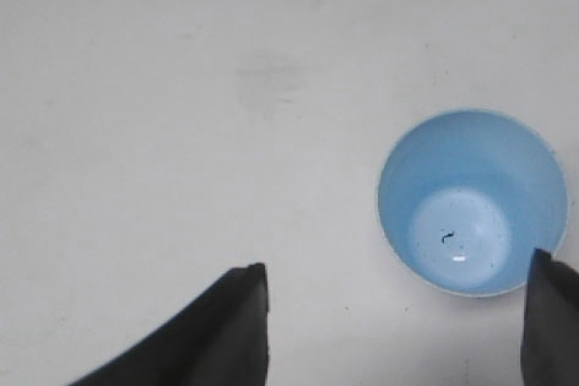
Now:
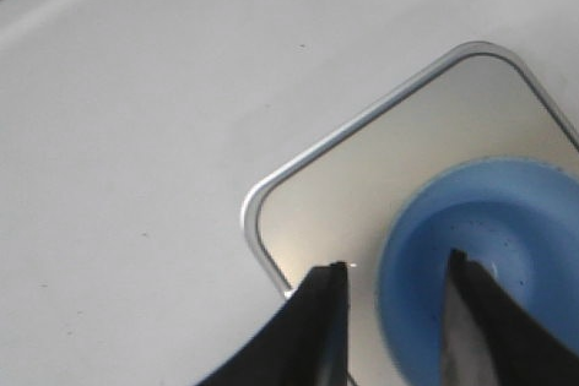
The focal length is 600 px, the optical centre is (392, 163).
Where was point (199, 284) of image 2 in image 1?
[547, 84]
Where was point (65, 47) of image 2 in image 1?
out of view
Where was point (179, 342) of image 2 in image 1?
[520, 119]
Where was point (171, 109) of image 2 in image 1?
out of view
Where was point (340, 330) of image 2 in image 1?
on the gripper
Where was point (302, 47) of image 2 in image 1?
out of view
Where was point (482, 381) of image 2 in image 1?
on the gripper
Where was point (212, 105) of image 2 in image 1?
out of view
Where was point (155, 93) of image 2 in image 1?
out of view
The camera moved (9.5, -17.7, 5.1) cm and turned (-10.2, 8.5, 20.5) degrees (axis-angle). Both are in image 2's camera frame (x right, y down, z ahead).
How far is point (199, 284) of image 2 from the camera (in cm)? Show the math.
In image 1: (547, 84)
Lens distortion: small
Without the rotation = (547, 84) rotated by (10.2, -8.5, -20.5) degrees = (404, -59)
Disparity in y = -59 - 284 = -343 px
Pixels from centre = -59 - 163 = -222 px
Depth = (focal length * move down - pixels from centre * move ahead) / disparity = (600 * (-17.7) - (-222) * 5.1) / (-343) = (-10620 - (-1132.2)) / (-343) = -9487.8 / (-343) = 27.7 cm
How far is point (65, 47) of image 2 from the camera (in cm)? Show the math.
In image 1: out of view, so can't triangulate
Estimated depth ~ 29.3 cm
